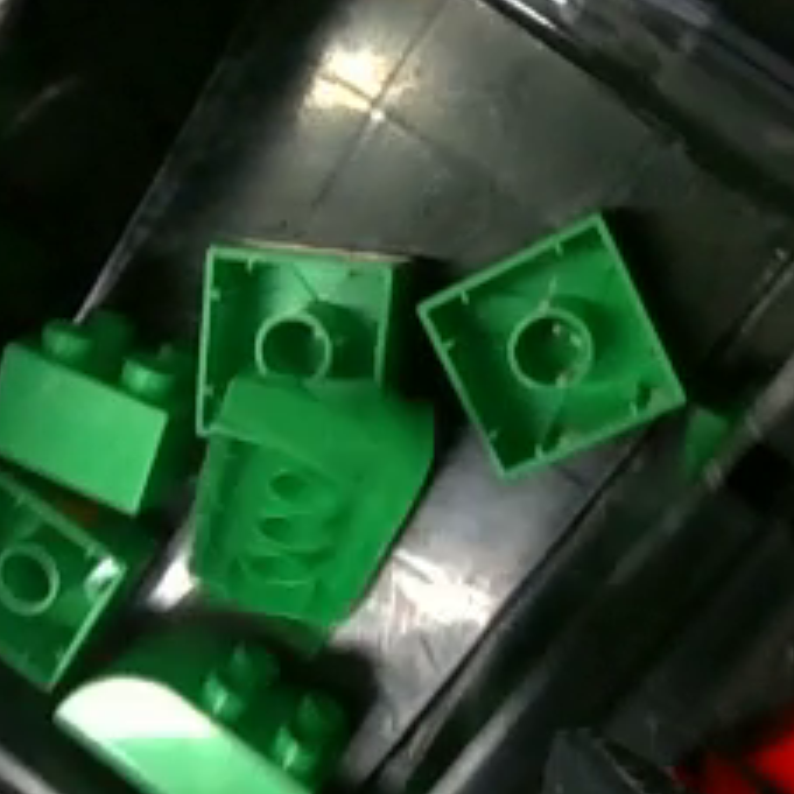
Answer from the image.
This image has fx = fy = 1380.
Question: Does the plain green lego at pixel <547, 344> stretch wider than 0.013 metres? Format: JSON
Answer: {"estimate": true}

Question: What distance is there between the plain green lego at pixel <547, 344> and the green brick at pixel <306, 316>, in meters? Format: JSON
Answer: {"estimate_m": 0.039}

